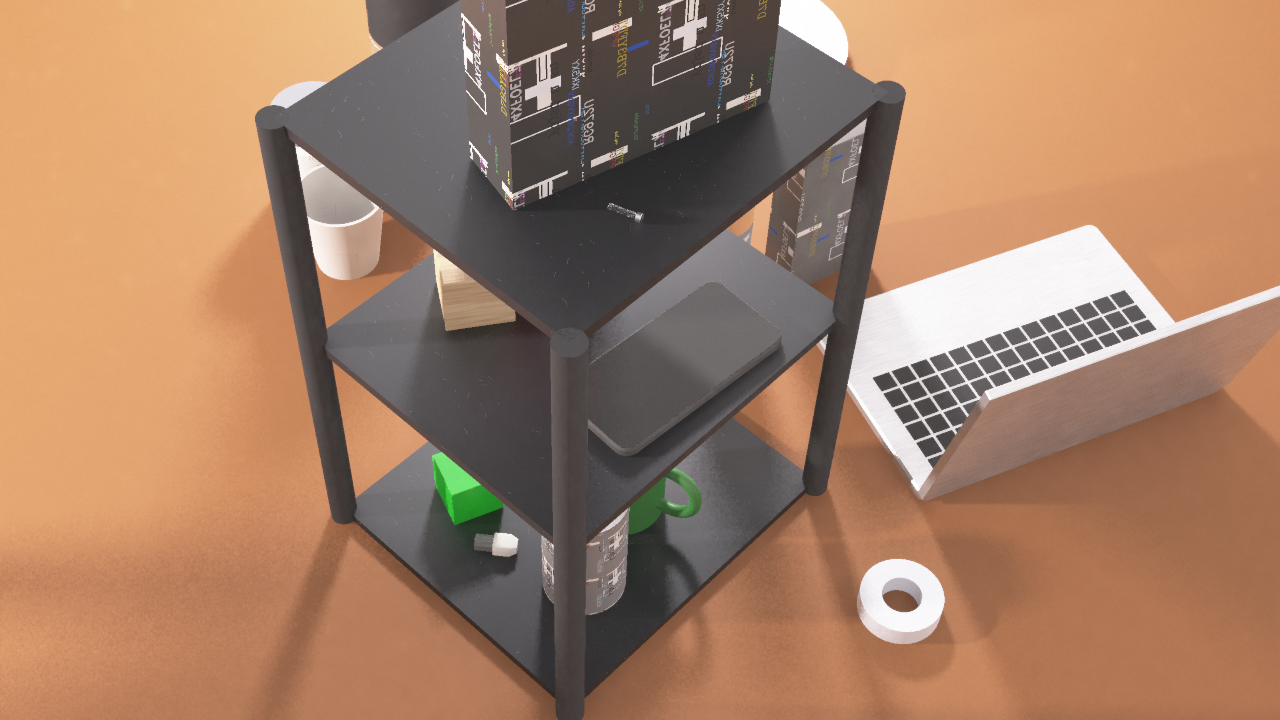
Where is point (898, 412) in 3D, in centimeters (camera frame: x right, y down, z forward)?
(22.2, 4.5, 148.6)

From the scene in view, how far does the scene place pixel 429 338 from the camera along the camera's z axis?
1248 millimetres

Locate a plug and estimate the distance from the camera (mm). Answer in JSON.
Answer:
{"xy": [497, 544], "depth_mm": 1381}

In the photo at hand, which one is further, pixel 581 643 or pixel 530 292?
pixel 581 643

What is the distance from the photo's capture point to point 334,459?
134.2 cm

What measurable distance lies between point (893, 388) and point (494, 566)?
384mm

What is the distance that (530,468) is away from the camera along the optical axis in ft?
3.868

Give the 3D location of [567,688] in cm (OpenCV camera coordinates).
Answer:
(-5.3, 23.9, 126.2)

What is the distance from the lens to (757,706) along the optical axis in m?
1.321

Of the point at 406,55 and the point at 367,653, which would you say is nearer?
the point at 406,55

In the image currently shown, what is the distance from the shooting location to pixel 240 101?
1.722 m

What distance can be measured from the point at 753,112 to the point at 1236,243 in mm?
739

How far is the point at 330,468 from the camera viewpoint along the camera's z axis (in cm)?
135.2

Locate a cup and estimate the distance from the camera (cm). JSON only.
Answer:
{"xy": [341, 241], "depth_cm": 152.5}

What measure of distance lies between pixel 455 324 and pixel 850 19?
75.8 centimetres

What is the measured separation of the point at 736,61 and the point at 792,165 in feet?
0.236

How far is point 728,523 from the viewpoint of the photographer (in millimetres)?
1414

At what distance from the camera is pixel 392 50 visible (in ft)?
3.671
